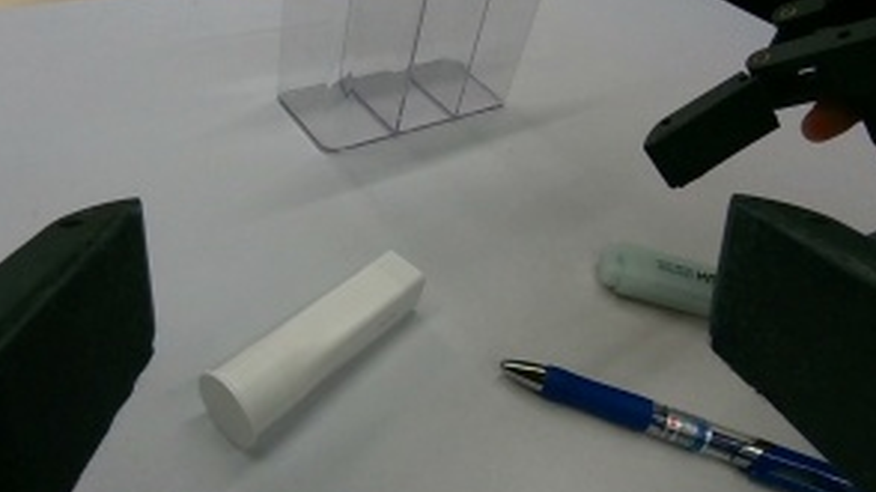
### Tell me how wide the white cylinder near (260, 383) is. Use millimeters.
22 mm

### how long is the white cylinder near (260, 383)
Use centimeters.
8.9 cm

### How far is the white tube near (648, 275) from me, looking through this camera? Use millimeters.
276 mm

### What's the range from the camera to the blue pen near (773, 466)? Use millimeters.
222 mm

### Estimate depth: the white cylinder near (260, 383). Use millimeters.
199 mm

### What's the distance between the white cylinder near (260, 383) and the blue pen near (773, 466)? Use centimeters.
17.8 cm

